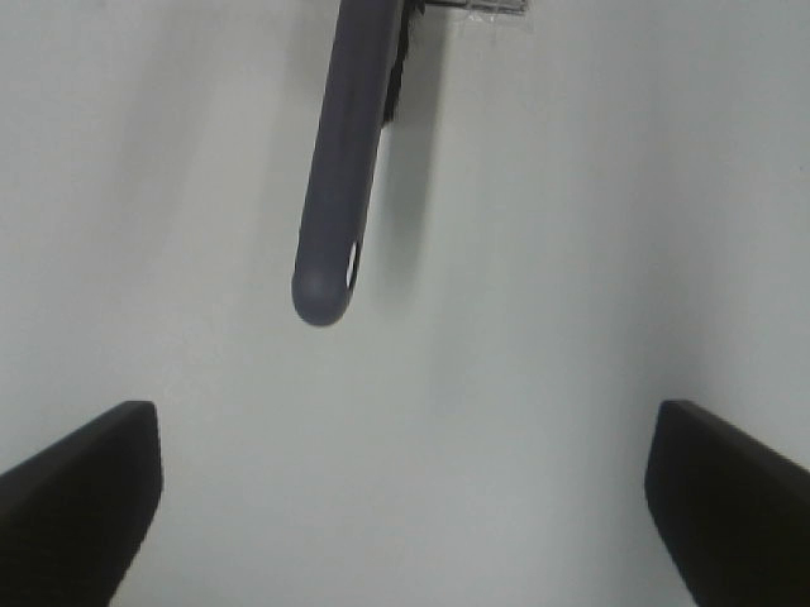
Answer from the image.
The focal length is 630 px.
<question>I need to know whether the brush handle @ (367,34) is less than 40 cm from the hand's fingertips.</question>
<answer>yes</answer>
